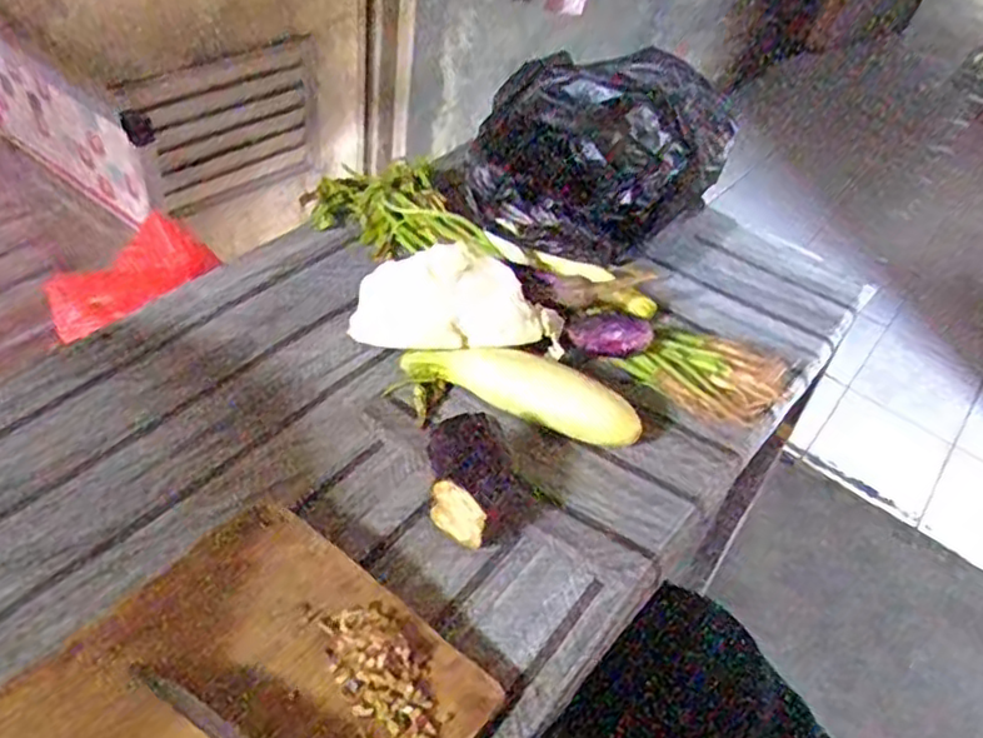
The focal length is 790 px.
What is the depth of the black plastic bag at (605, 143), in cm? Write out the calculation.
Edges: (446, 156), (726, 156)
Real size ~ 24.4 cm
Apparent size = 726 - 446 = 280 px
Distance = focal length * real size / apparent size = 790 * 24.4 / 280 = 68.8 cm
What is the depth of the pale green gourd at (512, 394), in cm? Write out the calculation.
Edges: (402, 353), (640, 436)
Real size ~ 17.3 cm
Apparent size = sqrt((640 - 402)**2 + (436 - 353)**2) = 252 px
Distance = focal length * real size / apparent size = 790 * 17.3 / 252 = 54.2 cm
